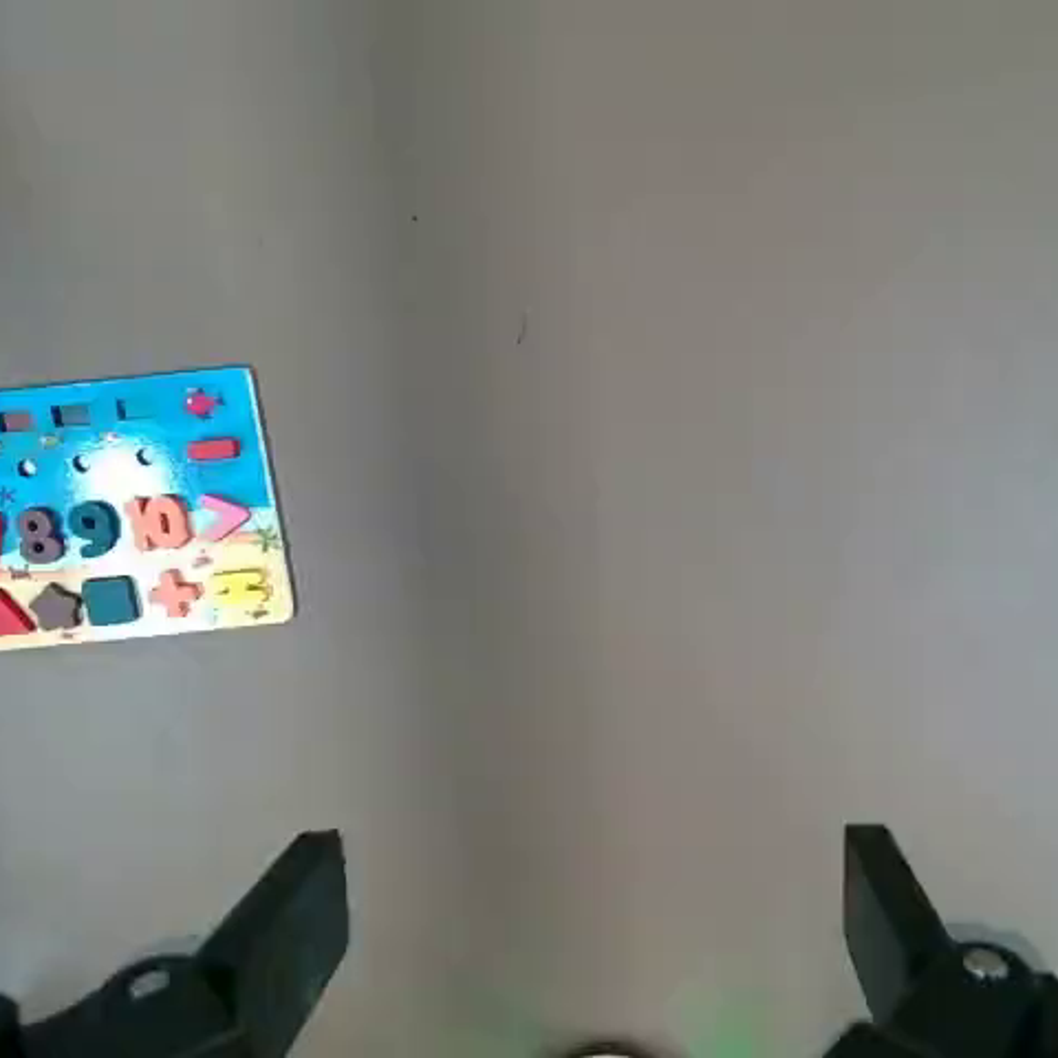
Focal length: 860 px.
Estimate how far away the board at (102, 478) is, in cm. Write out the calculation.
Real span: about 18.0 cm
Edge pixels: (94, 382), (118, 639)
Span in pixels = sqrt((118 - 94)^2 + (639 - 382)^2) = 258 px
Depth = focal length * real span / span in pixels = 860 * 18.0 / 258 = 60.0 cm
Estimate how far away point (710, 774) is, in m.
0.625
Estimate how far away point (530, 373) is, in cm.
57.2
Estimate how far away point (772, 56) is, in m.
0.533
